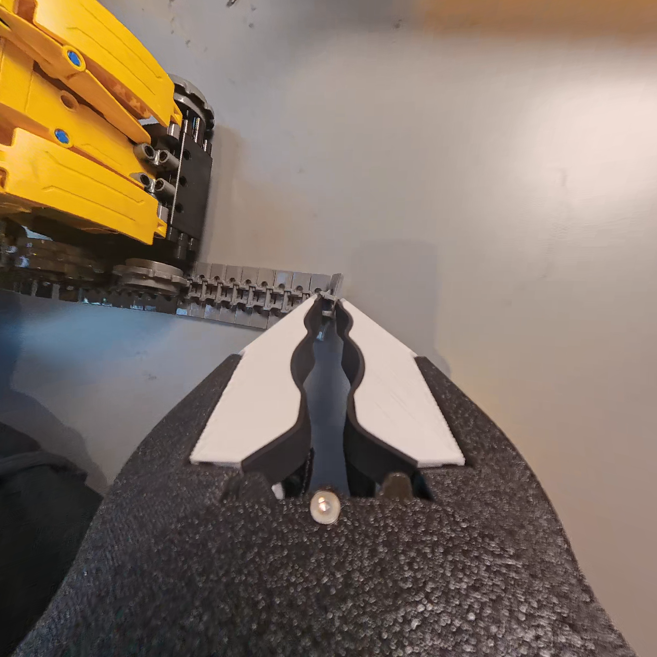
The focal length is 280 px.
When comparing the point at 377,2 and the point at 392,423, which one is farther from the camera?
the point at 377,2

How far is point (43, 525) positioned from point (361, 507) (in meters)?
0.259

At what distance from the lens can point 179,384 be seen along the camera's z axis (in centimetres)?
19.2

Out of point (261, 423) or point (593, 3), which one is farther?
point (593, 3)

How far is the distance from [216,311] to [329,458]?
0.117 meters

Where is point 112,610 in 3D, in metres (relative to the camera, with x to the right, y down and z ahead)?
(-0.031, 0.041, 0.040)

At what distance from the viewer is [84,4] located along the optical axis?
0.110 meters

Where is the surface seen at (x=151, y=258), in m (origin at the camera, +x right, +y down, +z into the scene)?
(-0.109, -0.043, 0.169)

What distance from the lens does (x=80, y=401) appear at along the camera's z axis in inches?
8.60

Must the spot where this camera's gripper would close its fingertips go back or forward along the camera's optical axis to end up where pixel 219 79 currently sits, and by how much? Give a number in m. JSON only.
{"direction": "forward", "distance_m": 0.042}

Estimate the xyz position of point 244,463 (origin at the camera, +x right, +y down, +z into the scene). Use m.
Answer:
(-0.019, 0.031, 0.063)

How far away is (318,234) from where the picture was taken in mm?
168

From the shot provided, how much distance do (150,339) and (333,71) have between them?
216mm

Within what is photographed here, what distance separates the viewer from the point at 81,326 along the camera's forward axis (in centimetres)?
22.2

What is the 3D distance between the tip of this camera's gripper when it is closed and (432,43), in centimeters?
15.6

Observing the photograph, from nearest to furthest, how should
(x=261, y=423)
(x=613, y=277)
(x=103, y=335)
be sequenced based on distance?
(x=261, y=423)
(x=613, y=277)
(x=103, y=335)

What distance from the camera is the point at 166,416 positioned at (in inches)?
2.87

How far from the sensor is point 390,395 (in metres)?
0.080

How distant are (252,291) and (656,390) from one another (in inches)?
8.05

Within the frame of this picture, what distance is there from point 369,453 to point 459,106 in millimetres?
180

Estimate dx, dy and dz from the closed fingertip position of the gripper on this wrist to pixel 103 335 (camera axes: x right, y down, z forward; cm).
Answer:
(-17.6, 2.0, 6.2)

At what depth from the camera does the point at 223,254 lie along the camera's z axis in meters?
0.187

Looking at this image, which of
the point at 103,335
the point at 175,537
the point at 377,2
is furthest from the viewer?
the point at 103,335

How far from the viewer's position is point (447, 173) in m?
0.148

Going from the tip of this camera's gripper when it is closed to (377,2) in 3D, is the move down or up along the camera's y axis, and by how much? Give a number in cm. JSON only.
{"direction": "up", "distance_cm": 17.9}

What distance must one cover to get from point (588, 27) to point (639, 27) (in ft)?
0.066
